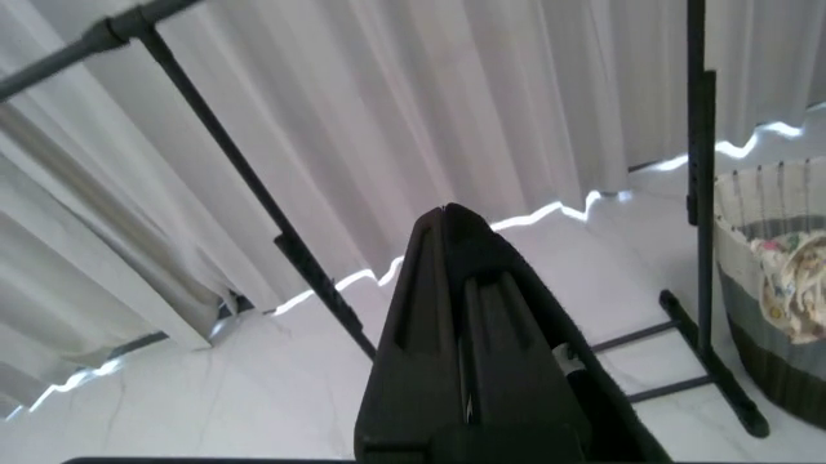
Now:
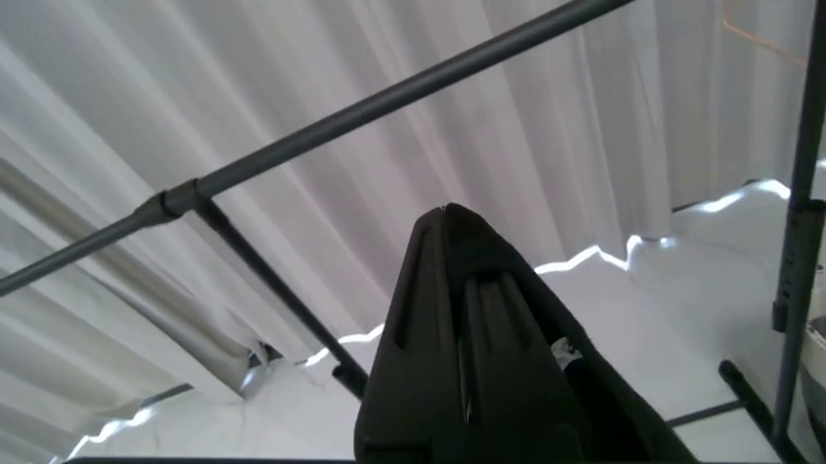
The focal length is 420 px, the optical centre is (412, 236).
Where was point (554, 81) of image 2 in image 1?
[513, 26]
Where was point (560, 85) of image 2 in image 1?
[519, 31]
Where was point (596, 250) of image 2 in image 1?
[558, 206]
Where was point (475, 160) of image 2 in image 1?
[439, 104]
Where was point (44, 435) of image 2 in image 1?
[11, 382]
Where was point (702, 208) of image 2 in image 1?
[659, 167]
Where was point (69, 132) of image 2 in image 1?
[47, 52]
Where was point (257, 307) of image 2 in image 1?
[227, 249]
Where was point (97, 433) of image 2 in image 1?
[64, 382]
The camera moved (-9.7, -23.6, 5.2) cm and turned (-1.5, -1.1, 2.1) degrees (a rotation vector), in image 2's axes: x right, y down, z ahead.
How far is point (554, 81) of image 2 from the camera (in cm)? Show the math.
Same point in image 1: (513, 26)
Lens distortion: small
With the camera's turn undone = (513, 26) rotated by (1.5, 1.1, -2.1) degrees = (515, 7)
Shift in y = 7 − 81 = -74 px
Pixels from centre = 7 − 236 = -229 px
Depth = (focal length × move down − pixels from centre × move ahead) / shift = (420 × (-23.6) − (-229) × 5.2) / (-74) = (-9912 − (-1190.8)) / (-74) = -8721.2 / (-74) = 117.9 cm
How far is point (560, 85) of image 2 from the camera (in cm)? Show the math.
Same point in image 1: (519, 31)
Lens distortion: small
With the camera's turn undone = (519, 31) rotated by (1.5, 1.1, -2.1) degrees = (521, 12)
Shift in y = 12 − 85 = -73 px
Pixels from centre = 12 − 236 = -224 px
Depth = (focal length × move down − pixels from centre × move ahead) / shift = (420 × (-23.6) − (-224) × 5.2) / (-73) = (-9912 − (-1164.8)) / (-73) = -8747.2 / (-73) = 119.8 cm
